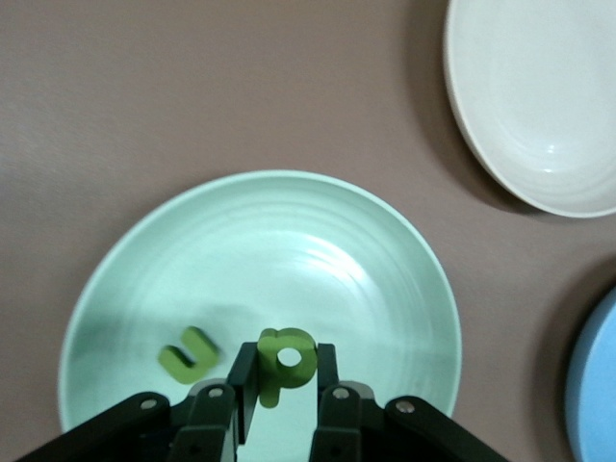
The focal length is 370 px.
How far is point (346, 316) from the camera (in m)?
0.213
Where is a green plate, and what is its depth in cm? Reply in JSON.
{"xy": [253, 252], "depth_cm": 19.9}
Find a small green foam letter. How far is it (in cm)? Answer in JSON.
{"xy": [276, 375], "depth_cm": 15.0}
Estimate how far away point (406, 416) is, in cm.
10.5
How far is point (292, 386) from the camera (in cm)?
15.1
